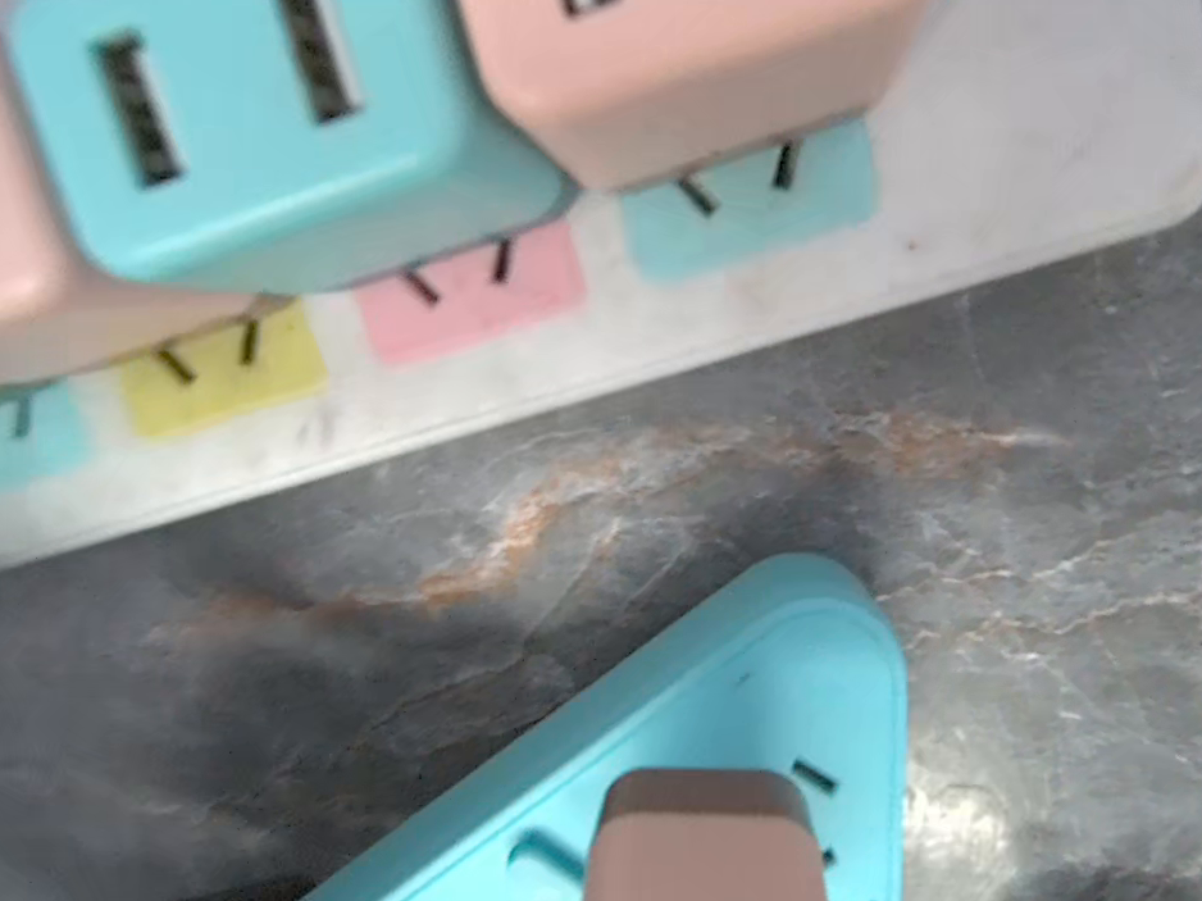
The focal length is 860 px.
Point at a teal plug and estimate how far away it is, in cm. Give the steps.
Location: (268, 124)
Edges: (60, 196), (462, 32)
Apparent span = √((462 - 60)² + (196 - 32)²) = 434 px
Actual span ≈ 4.1 cm
Distance = focal length × actual span / apparent span = 860 × 4.1 / 434 = 8.1 cm
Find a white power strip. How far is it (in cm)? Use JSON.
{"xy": [1046, 124], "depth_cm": 11.1}
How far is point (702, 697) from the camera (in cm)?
12.7
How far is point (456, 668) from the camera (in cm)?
17.0
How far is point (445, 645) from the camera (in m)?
0.169
